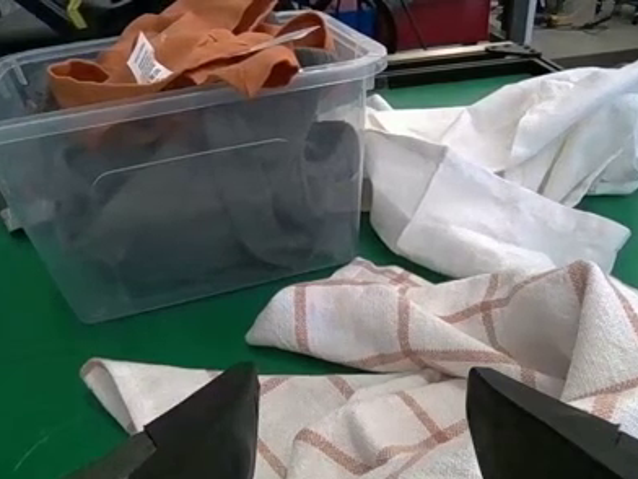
Compute the lateral displacement of the rust orange towel at (205, 31) from the center of the fingertips. -> Left 2.9 inches.
Give the up/down error between the gripper's forward axis and the rust orange towel at (205, 31), measured in the wrist camera view. -> Up 3.7 inches.
Ignoring left-right and up-down, how far ahead of the fingers along the tool axis is the rust orange towel at (205, 31)? -> 10.5 inches.
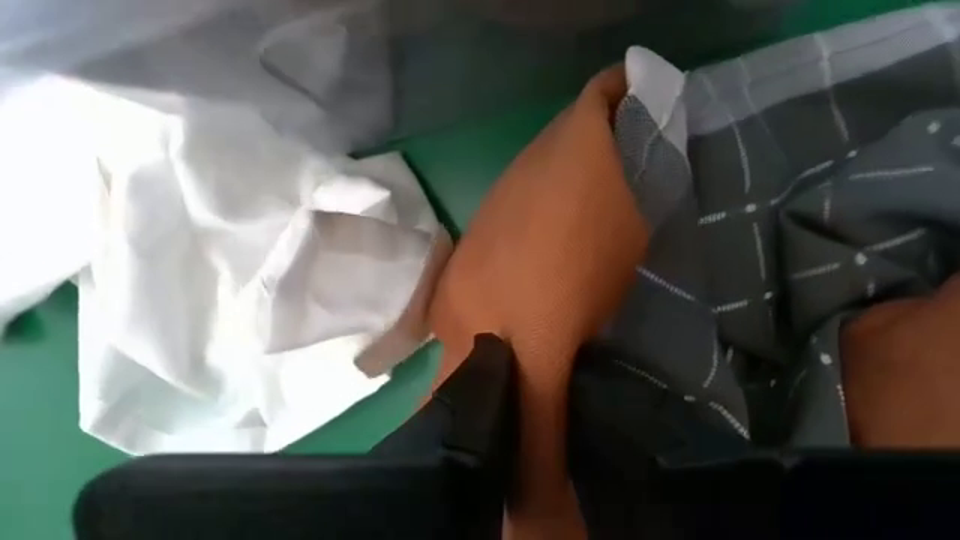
Compute the lateral displacement of the grey checked cloth at (791, 144) from the center of the fingertips. -> Right 4.2 inches.
Give the up/down error between the gripper's forward axis and the grey checked cloth at (791, 144), measured in the wrist camera view. -> Up 1.6 inches.
Ignoring left-right and up-down, how far ahead of the fingers along the tool axis is the grey checked cloth at (791, 144)? -> 3.8 inches.
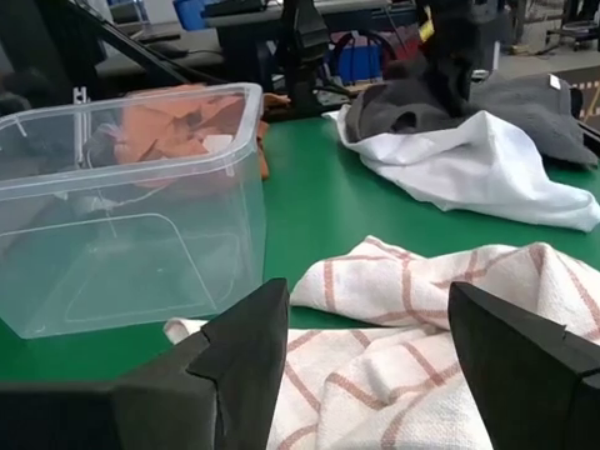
Compute the lateral displacement of the red-checked towel at (375, 394) from the center of the fingertips. -> Right 0.7 inches.
Give the up/down error between the gripper's forward axis and the red-checked towel at (375, 394), measured in the wrist camera view. -> Down 4.3 inches.
Ignoring left-right and up-down, how far ahead of the fingers along the tool axis is the red-checked towel at (375, 394)? -> 3.2 inches.
